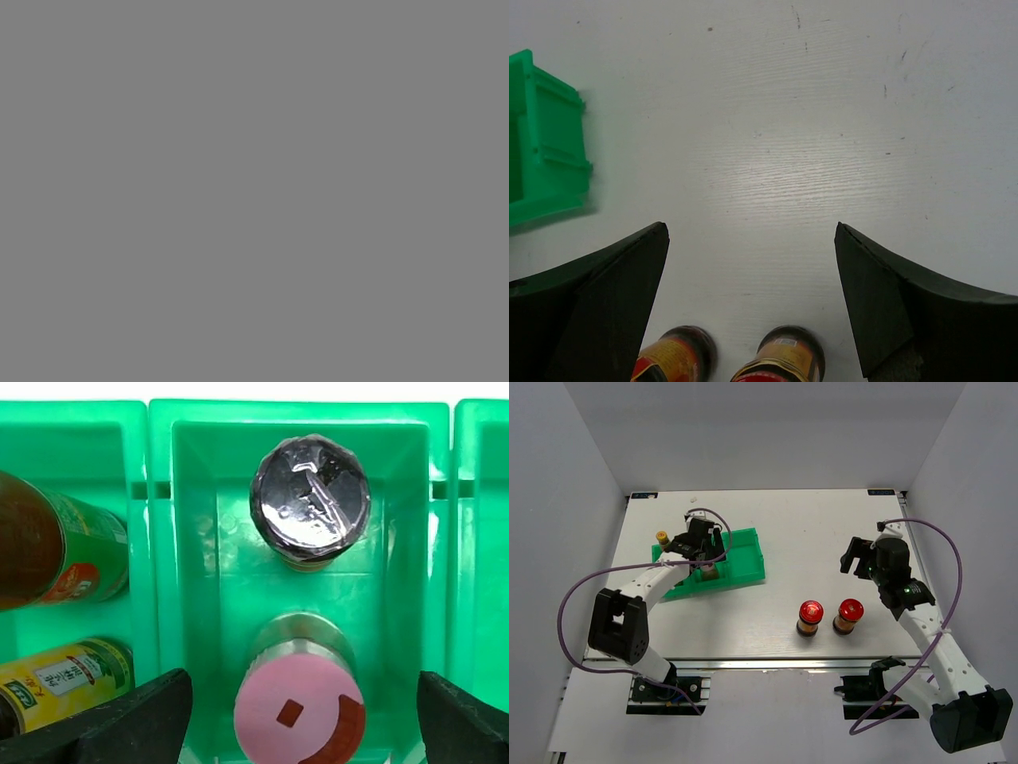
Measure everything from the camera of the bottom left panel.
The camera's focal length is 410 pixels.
how far is the hand from the grey-capped bottle @ (309, 496) at the finger tips
(in m) Leave out the unit. Answer: 0.06
